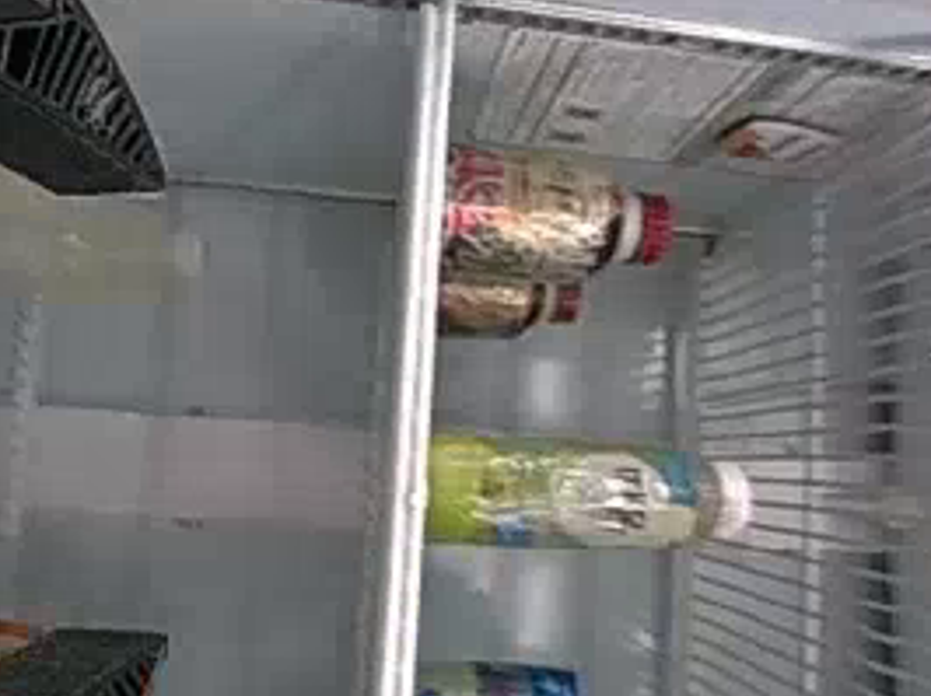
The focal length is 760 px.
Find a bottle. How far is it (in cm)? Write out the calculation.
Position in the image: (544, 225)
Edges: (554, 278), (562, 159)
Size in pixels = √((562 − 554)² + (278 − 159)²) = 119 px
Real size ≈ 5.9 cm
Depth = focal length × real size / size in pixels = 760 × 5.9 / 119 = 37.7 cm
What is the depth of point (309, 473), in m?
0.63
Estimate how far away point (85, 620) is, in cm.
61.3
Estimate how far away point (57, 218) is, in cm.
46.0
